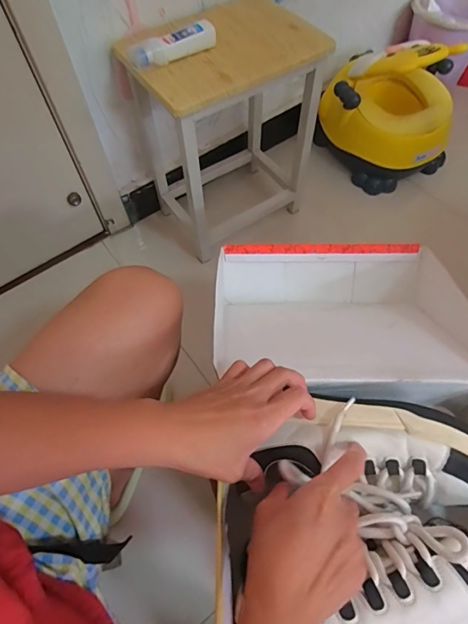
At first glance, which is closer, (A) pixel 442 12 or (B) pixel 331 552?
(B) pixel 331 552

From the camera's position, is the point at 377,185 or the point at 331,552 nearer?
the point at 331,552

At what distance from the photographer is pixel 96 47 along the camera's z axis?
2.287 feet

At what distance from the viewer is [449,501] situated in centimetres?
38.4

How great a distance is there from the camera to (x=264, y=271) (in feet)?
1.951

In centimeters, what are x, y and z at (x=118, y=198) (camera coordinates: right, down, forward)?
(-28.9, -28.7, 98.9)

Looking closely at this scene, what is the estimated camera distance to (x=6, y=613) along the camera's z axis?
257 mm

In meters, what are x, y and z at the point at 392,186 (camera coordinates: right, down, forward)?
(0.444, -0.354, 1.098)

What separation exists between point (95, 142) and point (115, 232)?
11.04 inches

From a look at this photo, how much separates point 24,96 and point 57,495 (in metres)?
0.556

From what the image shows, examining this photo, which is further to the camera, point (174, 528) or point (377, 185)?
point (377, 185)

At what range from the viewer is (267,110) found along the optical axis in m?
1.078

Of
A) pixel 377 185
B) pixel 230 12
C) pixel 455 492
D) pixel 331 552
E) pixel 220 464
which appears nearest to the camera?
pixel 331 552

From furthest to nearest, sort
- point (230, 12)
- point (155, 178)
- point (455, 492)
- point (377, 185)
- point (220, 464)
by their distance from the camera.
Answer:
point (377, 185) → point (155, 178) → point (230, 12) → point (455, 492) → point (220, 464)

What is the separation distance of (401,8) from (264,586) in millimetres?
1413

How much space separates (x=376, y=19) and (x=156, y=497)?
1331 mm

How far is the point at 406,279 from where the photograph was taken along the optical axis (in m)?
0.585

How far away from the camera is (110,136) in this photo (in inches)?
34.42

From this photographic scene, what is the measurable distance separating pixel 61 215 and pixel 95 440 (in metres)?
0.772

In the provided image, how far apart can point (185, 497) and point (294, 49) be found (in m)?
0.824

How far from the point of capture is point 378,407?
1.270 feet

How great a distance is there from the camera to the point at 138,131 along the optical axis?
881mm

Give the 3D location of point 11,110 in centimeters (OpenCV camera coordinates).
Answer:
(-34.0, -31.0, 59.7)
